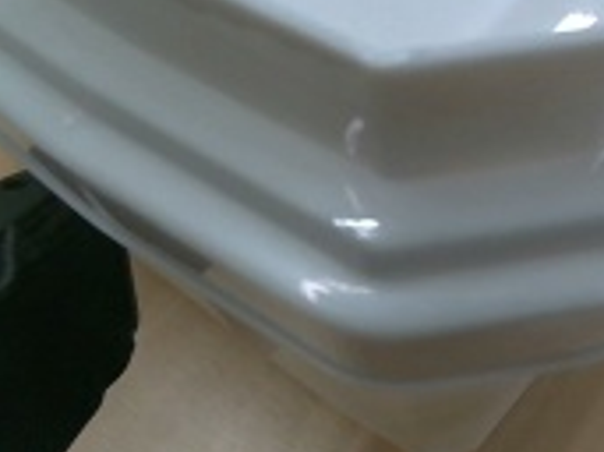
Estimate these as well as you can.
Q1. Looking at this photo, what's the depth of the spot at <231, 361> (cm)? A rough figure will do. Spell it out.
A1. eighteen centimetres

Q2. Looking at this photo, what's the depth of the spot at <266, 421> (cm)? A rough figure will do. Spell it out.
A2. eighteen centimetres

Q3. Looking at this photo, what's the depth of the spot at <135, 450> (cm)? A rough figure will do. Spell it out.
A3. eighteen centimetres

